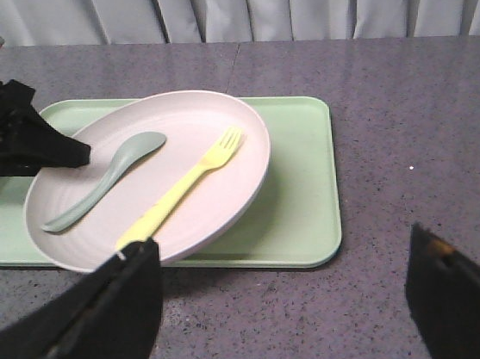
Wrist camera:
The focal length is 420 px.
> Quick one: lateral offset from the jaws to the grey-green spoon at x=142, y=144?
A: 15.4 cm to the left
B: 15.4 cm to the right
A: 15.4 cm to the left
> Checking: how far is the grey-green spoon at x=142, y=144 from my camera right now?
A: 48.5 cm
B: 14.6 cm
C: 26.6 cm
A: 48.5 cm
> Compute the lateral displacement of the fork at x=225, y=146 from the center of the fingertips.
A: 5.8 cm to the right
B: 5.8 cm to the left
B: 5.8 cm to the left
> Quick check: fingertips to the tray at x=289, y=226, along the approach axis, how far?
A: 191.6 cm
B: 97.4 cm
C: 25.1 cm
D: 49.5 cm
C: 25.1 cm
> is the tray at x=289, y=226 more right than the gripper fingers
A: No
B: Yes
B: Yes
